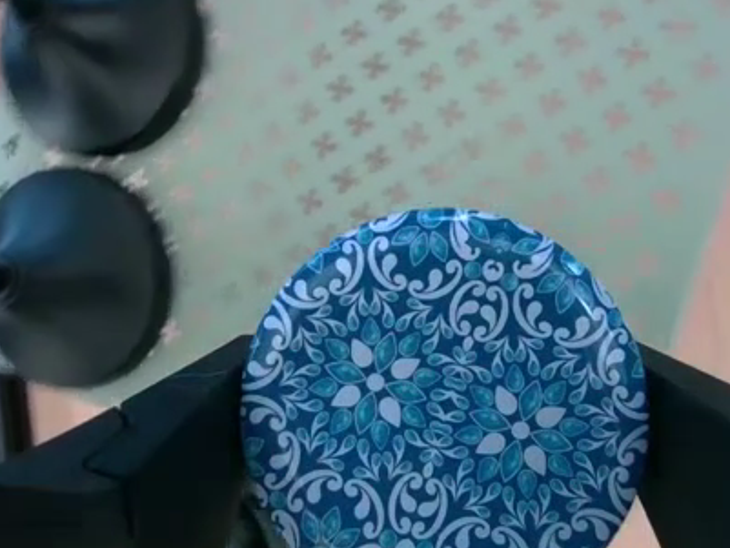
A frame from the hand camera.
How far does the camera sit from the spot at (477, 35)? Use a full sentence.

From where the picture was taken, the spot at (477, 35) is about 151 mm away.

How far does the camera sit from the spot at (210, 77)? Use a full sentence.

From where the picture was taken, the spot at (210, 77) is about 173 mm away.

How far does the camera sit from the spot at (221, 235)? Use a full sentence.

From where the picture was taken, the spot at (221, 235) is about 174 mm away.

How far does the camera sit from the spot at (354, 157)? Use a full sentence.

From where the picture was taken, the spot at (354, 157) is about 162 mm away.

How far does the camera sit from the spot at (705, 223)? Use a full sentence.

From where the picture was taken, the spot at (705, 223) is about 138 mm away.

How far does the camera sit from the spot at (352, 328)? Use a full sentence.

From where the picture was taken, the spot at (352, 328) is about 96 mm away.

